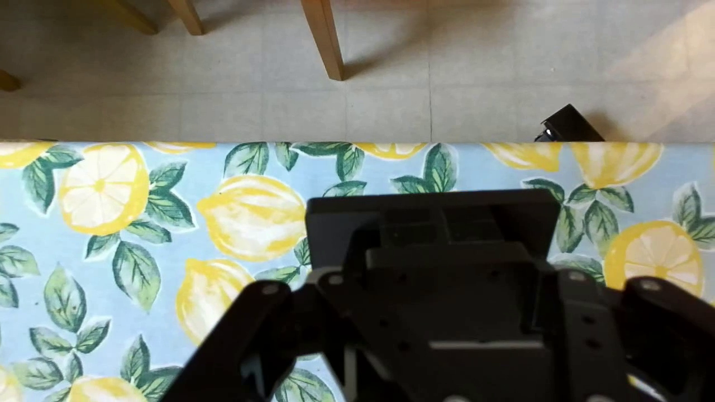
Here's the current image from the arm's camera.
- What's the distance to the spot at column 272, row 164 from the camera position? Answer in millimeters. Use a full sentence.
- The spot at column 272, row 164 is at a depth of 334 millimeters.
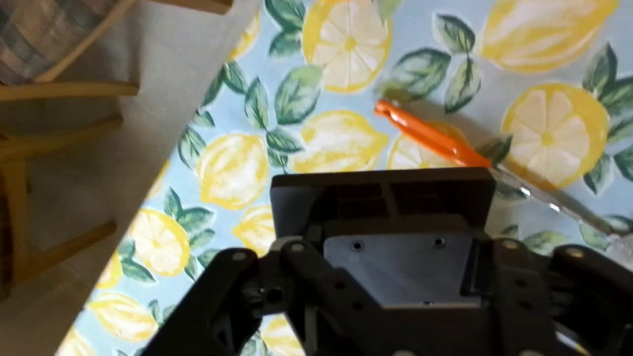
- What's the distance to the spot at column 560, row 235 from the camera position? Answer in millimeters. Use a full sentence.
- The spot at column 560, row 235 is at a depth of 304 millimeters.
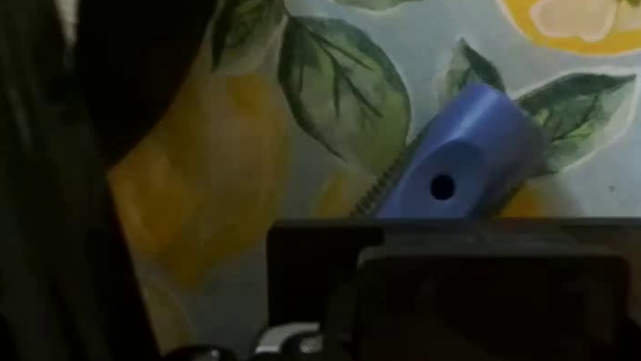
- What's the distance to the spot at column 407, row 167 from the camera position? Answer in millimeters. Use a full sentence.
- The spot at column 407, row 167 is at a depth of 197 millimeters.
